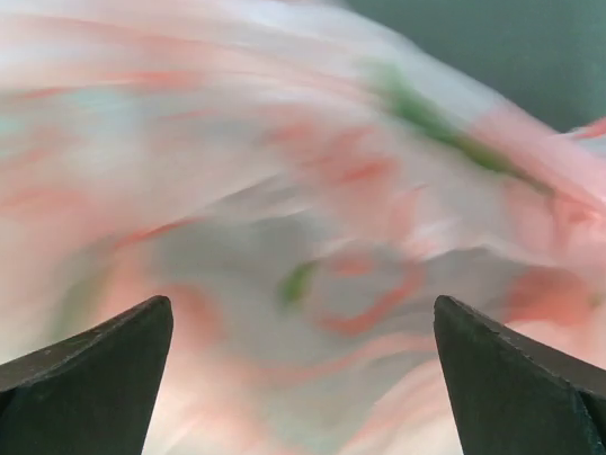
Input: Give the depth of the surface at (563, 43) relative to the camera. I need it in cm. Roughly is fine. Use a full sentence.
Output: Measured from the camera, the surface at (563, 43) is 19 cm away.
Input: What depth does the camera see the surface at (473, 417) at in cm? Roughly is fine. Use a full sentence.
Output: From where the picture was taken, the surface at (473, 417) is about 11 cm away.
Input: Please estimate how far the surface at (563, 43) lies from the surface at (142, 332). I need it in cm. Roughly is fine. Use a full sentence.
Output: The segment joining the surface at (563, 43) and the surface at (142, 332) has a length of 20 cm.
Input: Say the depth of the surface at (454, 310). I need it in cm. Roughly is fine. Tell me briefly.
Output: The surface at (454, 310) sits 13 cm from the camera.
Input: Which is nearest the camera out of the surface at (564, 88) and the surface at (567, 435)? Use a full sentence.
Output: Looking at the surface at (564, 88) and the surface at (567, 435), the camera sits closer to the surface at (567, 435).
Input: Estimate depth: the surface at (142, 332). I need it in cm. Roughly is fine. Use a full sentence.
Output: By my estimate, the surface at (142, 332) is 12 cm from the camera.
